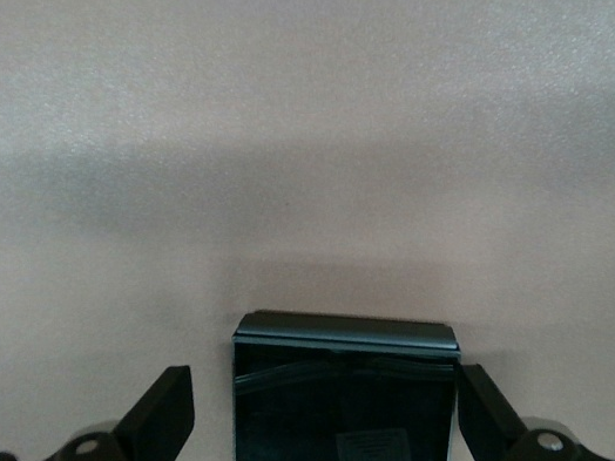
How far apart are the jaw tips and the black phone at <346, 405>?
24 millimeters.
